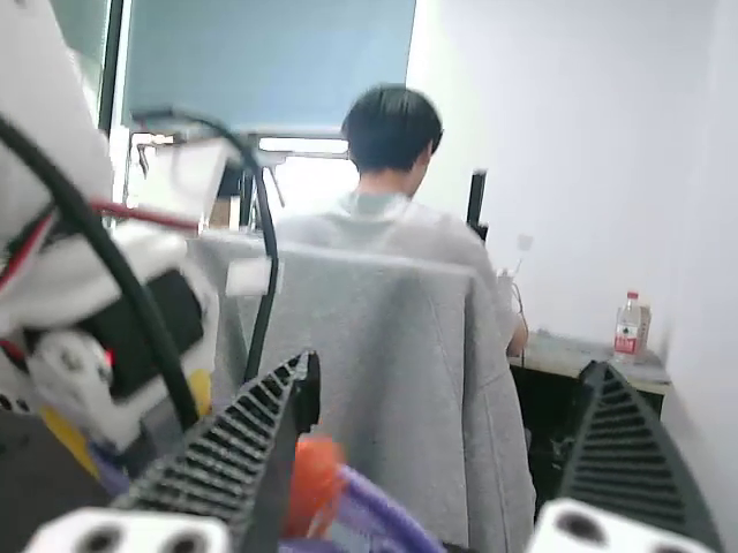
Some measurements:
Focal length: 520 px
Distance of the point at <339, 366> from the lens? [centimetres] I'd estimate 57.8 centimetres.
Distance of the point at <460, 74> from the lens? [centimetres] I'd estimate 203.9 centimetres.
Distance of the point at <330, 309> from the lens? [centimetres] I'd estimate 58.8 centimetres.
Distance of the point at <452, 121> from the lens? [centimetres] I'd estimate 205.0 centimetres.
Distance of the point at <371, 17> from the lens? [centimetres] I'd estimate 220.3 centimetres.
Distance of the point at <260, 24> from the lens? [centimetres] I'd estimate 242.4 centimetres.
